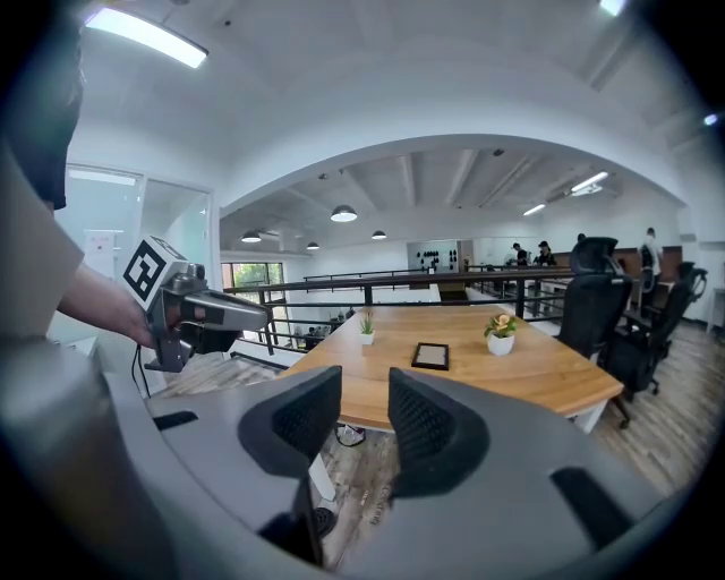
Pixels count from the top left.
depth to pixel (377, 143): 1.2m
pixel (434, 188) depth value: 4.4m
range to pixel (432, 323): 0.8m
